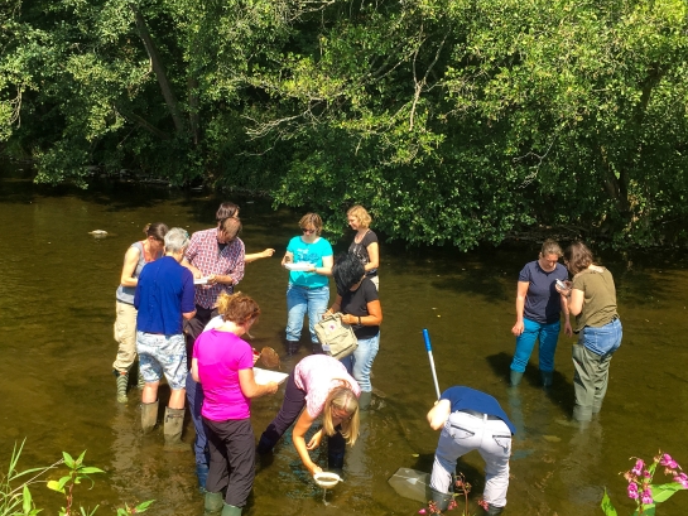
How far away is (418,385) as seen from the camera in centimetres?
835

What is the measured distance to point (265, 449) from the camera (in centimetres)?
631

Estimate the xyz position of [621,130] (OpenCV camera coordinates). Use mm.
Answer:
(4586, -2113, 12494)

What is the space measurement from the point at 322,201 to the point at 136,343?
8320 mm

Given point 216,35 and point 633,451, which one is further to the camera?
point 216,35

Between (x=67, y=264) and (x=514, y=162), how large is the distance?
8.26 meters

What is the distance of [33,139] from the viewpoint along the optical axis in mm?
24657

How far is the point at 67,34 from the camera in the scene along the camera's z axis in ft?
57.6

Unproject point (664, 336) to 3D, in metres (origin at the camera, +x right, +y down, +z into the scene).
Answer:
(4.32, 1.05, 10.26)

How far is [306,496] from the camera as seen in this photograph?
19.8ft

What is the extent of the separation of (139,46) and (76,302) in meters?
11.3

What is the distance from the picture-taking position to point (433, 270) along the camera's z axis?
13.5 metres

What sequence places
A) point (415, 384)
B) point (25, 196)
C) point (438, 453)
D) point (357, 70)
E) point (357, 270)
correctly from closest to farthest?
point (438, 453) → point (357, 270) → point (415, 384) → point (357, 70) → point (25, 196)

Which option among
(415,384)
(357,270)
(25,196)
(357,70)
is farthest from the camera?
(25,196)

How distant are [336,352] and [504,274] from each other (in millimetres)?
7478

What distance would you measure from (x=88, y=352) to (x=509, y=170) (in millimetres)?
7982

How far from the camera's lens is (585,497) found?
6230 millimetres

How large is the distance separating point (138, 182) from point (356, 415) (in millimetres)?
17871

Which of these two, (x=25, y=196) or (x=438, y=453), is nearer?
(x=438, y=453)

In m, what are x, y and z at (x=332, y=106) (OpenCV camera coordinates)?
(-0.22, -2.84, 13.87)

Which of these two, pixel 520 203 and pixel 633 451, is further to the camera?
pixel 520 203

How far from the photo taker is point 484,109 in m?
12.2

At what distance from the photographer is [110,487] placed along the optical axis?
19.4 feet
